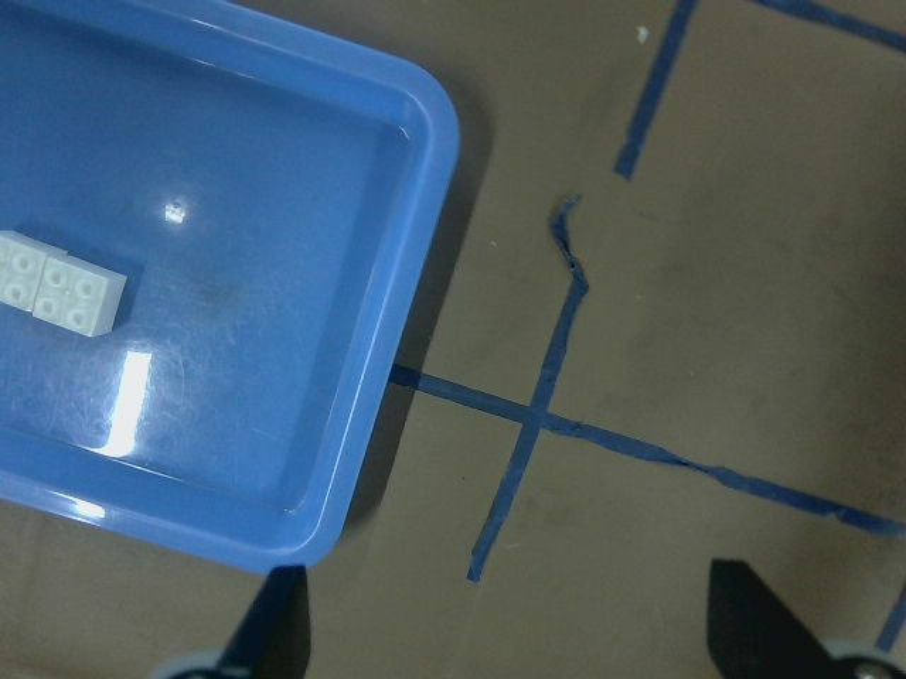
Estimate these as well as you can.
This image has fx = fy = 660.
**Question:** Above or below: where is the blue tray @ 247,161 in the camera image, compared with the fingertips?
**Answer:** above

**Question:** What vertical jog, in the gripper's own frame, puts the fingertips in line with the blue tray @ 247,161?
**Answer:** 5.1 inches up

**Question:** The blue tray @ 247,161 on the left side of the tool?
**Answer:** yes

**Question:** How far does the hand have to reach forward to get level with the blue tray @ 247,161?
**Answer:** approx. 7.6 inches

